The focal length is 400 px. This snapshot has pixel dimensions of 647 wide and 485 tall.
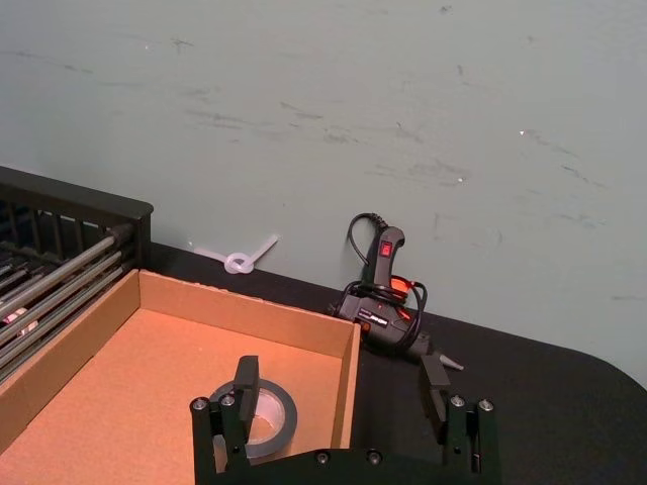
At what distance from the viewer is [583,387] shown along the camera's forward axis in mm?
367

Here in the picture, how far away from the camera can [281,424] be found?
26.7 centimetres

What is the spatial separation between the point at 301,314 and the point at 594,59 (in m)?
0.303

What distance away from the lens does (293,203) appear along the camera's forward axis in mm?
405

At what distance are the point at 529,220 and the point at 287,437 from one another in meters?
0.279

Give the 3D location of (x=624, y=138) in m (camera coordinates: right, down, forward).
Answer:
(0.241, -0.089, 0.319)

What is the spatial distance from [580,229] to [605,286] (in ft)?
0.218

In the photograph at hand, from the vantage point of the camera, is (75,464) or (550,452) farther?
(550,452)

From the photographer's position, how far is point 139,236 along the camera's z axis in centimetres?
33.4

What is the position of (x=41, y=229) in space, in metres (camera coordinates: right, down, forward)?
(-0.277, -0.018, 0.385)

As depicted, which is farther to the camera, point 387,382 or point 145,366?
point 387,382

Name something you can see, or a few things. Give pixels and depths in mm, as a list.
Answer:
- silver tape (275,406): 280 mm

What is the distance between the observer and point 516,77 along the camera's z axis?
316 mm

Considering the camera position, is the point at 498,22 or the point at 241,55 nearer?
the point at 498,22

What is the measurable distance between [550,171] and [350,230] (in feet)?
0.613

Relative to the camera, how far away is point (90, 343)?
29.4 cm

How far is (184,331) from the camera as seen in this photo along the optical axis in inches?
13.43

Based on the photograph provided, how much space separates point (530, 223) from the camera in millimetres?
364
